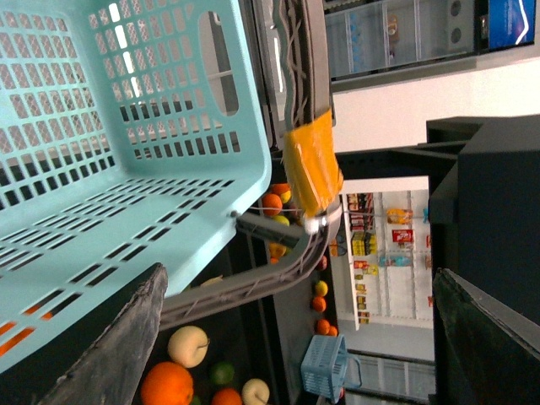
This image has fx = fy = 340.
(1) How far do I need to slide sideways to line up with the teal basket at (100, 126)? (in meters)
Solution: Looks like 0.212 m to the left.
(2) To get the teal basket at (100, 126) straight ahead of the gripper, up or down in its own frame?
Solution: You'd move down.
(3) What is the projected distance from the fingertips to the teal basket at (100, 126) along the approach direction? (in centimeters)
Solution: 32.1 cm ahead.
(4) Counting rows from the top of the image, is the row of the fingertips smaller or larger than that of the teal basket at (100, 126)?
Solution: The row number is larger for the fingertips.
